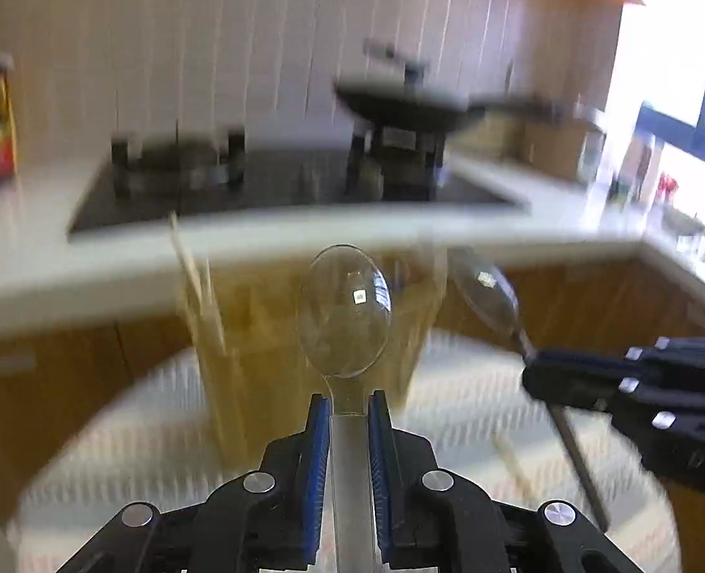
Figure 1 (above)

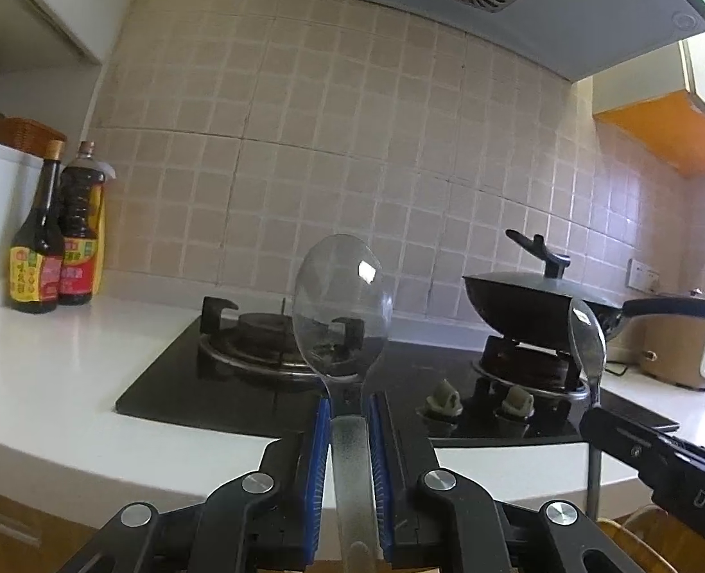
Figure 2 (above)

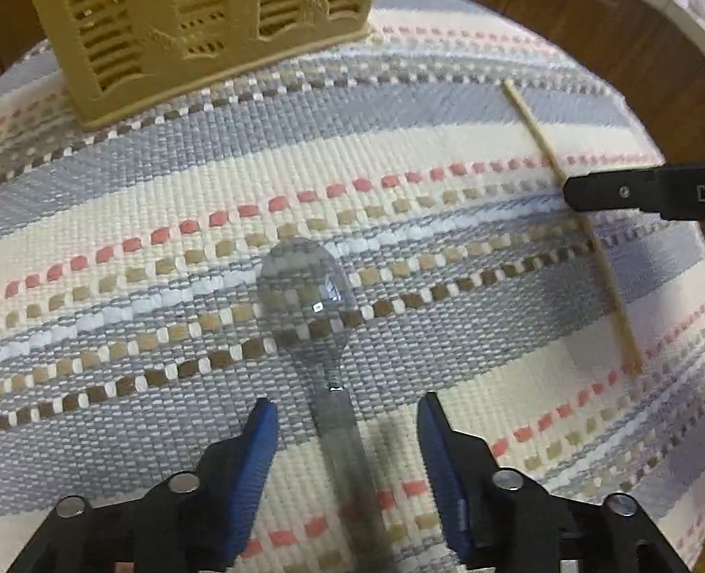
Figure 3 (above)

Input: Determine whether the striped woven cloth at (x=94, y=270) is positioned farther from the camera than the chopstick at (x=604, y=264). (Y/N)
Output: N
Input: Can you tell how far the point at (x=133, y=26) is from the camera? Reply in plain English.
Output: Approximately 12.5 cm.
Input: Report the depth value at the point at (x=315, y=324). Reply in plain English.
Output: 14.5 cm, roughly.
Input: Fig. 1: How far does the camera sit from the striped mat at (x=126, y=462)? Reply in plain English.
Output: Approximately 27.3 cm.
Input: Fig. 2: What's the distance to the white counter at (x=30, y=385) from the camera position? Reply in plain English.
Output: The white counter at (x=30, y=385) sits about 25.8 cm away.
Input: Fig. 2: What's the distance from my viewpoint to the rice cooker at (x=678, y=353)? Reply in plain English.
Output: 75.5 cm or so.
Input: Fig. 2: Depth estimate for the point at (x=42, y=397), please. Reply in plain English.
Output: The depth is 24.8 cm.
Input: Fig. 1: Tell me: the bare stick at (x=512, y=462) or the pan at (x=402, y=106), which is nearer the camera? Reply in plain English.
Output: The bare stick is the nearer one.
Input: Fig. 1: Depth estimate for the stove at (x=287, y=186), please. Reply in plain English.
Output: 55.8 cm from the camera.
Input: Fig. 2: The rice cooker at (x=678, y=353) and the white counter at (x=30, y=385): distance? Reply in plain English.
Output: Around 124.3 cm, point to point.
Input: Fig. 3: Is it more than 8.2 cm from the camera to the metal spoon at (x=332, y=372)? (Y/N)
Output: Y
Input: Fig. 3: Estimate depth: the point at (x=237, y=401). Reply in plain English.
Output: About 13.0 cm.
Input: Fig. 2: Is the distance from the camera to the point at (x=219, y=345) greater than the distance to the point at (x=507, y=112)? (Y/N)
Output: N
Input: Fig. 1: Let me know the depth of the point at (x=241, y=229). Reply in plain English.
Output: That's 41.8 cm.
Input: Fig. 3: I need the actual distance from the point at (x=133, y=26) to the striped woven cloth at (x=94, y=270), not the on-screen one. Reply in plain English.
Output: Somewhere around 10.8 cm.
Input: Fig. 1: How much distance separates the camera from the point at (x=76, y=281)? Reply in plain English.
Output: 29.8 cm, roughly.
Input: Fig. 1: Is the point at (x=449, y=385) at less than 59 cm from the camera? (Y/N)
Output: Y
